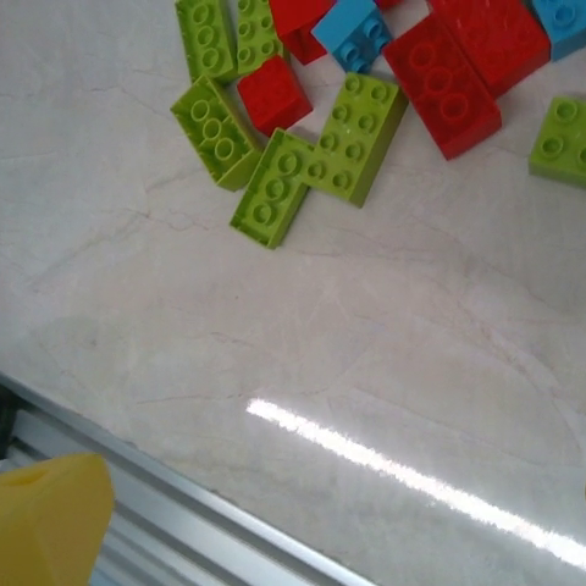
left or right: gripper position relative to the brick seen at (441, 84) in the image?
left
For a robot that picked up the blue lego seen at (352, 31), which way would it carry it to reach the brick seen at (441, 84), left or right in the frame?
right
